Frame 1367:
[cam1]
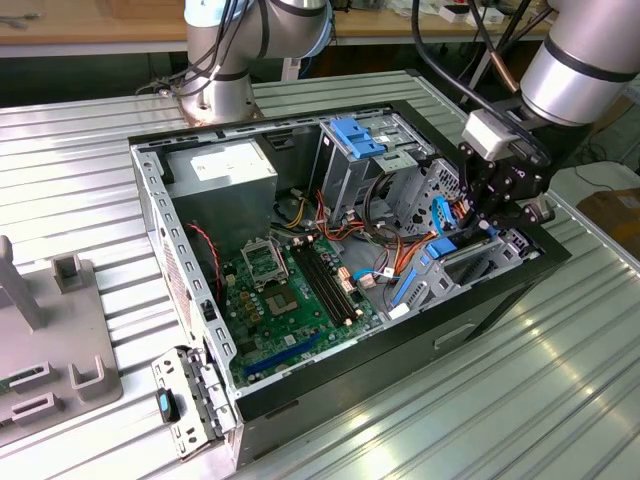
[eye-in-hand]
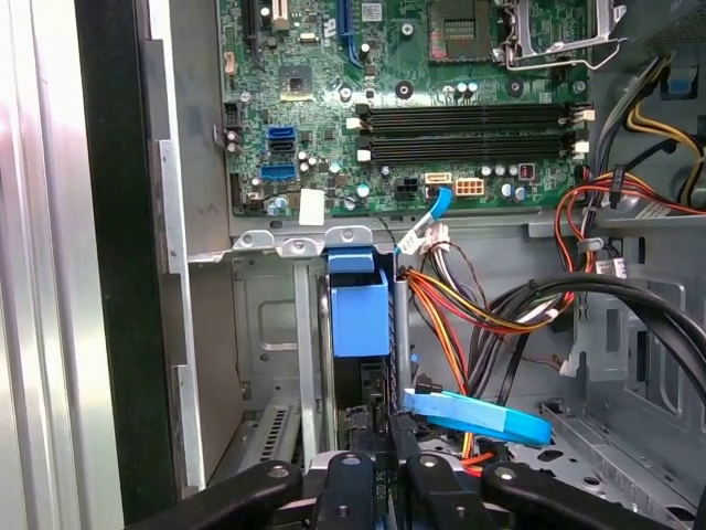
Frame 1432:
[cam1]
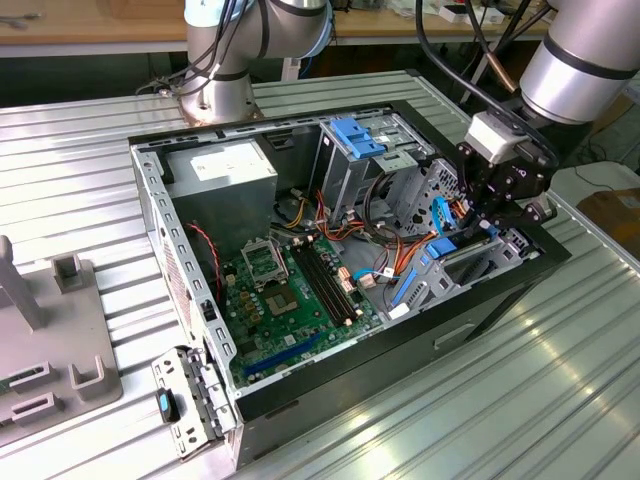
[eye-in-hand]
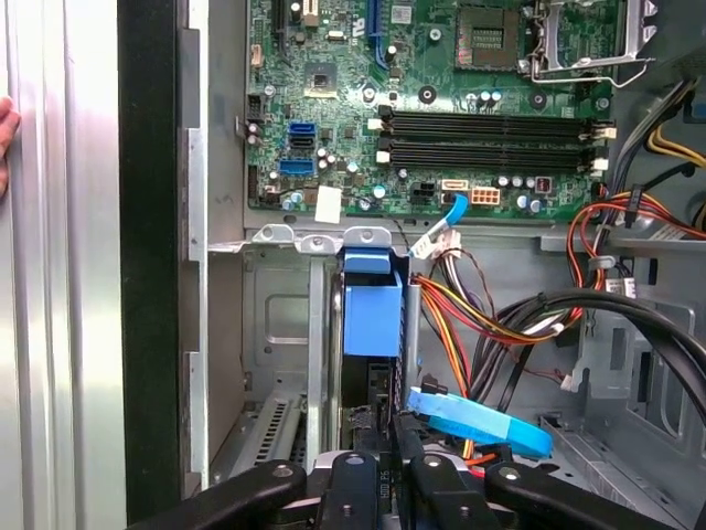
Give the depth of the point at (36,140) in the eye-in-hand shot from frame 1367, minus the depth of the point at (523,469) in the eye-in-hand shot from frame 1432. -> 20.1 cm
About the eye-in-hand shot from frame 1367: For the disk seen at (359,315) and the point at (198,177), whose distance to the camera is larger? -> The point at (198,177)
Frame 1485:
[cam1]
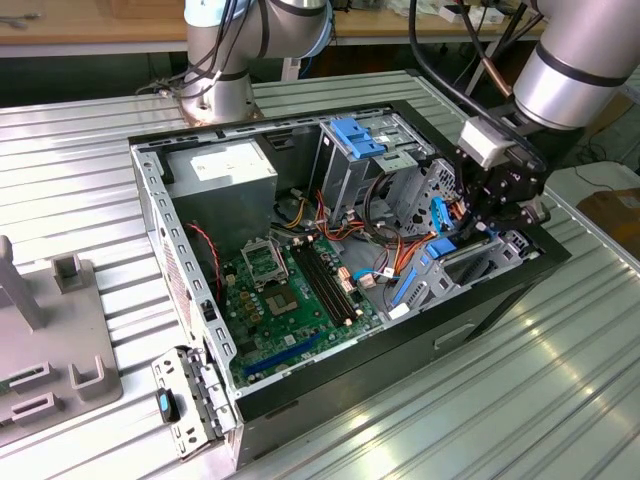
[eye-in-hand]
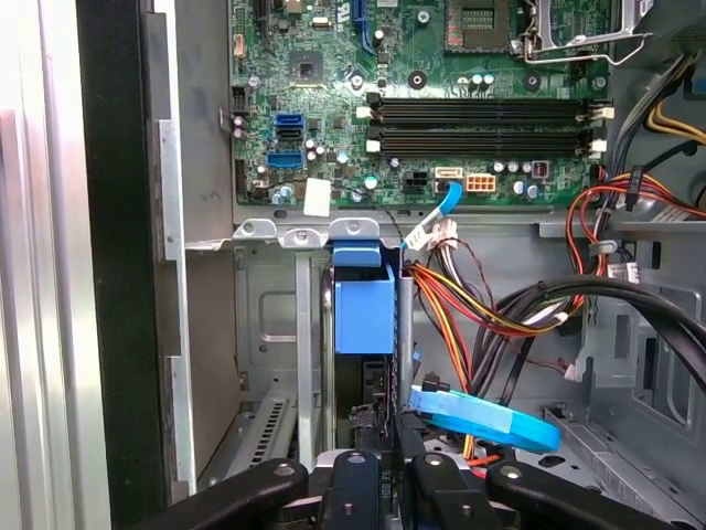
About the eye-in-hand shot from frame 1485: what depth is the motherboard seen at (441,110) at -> 28.3 cm
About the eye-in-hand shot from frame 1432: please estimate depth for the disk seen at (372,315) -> 16.4 cm
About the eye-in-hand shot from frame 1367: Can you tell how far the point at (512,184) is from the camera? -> 29.9 cm
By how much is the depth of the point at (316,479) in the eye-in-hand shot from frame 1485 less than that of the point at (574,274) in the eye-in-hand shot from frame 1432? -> 18.1 cm
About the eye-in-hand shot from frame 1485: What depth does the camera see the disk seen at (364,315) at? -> 15.6 cm
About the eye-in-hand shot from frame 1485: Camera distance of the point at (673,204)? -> 25.0 cm
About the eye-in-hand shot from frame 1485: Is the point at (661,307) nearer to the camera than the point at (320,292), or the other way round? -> The point at (320,292)
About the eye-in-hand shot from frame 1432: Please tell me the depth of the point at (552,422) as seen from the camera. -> 32.4 cm
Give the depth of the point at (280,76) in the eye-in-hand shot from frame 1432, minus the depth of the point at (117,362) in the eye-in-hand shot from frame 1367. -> 14.8 cm
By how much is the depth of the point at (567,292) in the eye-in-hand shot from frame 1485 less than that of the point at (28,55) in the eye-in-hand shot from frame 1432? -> 5.7 cm
